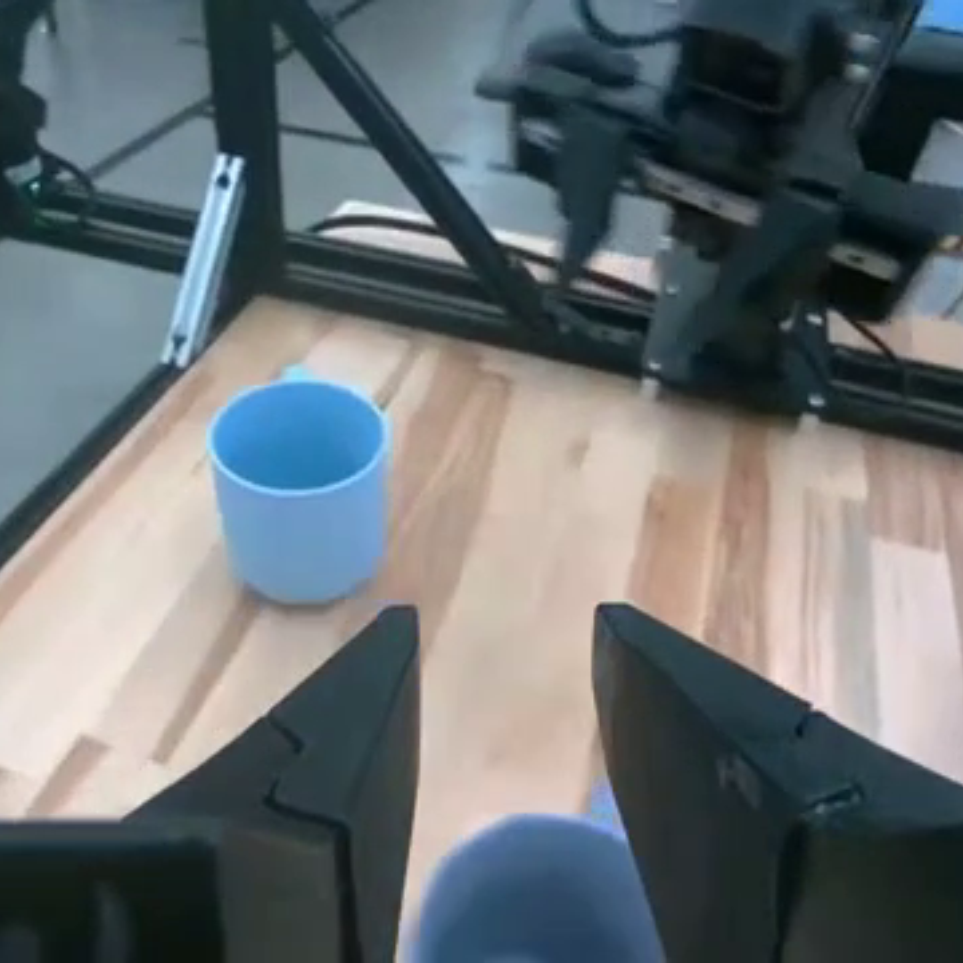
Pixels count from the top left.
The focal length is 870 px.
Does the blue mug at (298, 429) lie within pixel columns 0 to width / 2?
yes
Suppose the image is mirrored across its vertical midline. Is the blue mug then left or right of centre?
right
